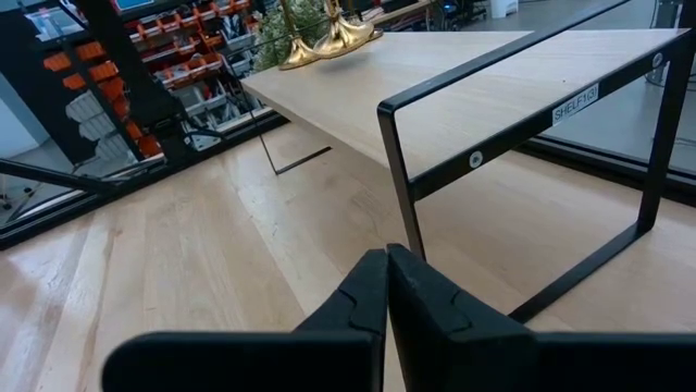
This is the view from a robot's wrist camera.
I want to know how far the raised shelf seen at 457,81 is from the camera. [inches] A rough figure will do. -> 6 in
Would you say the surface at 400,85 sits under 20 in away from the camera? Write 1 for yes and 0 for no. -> 1
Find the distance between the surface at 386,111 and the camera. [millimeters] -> 132 mm
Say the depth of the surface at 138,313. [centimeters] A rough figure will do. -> 35 cm
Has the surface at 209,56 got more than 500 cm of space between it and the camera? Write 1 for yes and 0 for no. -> 0
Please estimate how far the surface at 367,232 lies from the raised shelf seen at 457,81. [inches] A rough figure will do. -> 9 in
